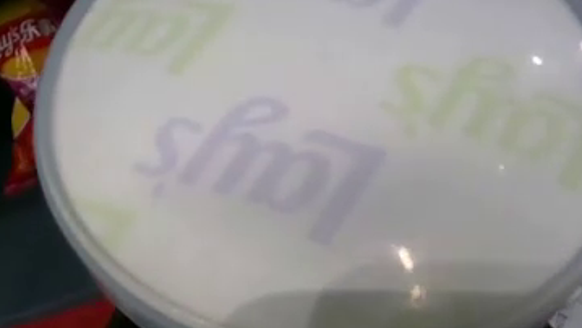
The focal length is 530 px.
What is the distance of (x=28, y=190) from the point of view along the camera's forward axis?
0.510 metres

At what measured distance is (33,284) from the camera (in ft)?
1.315

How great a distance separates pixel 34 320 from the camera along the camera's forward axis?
37.5cm

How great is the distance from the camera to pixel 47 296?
387mm

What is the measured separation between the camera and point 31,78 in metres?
0.475

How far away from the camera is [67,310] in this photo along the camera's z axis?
0.376 metres
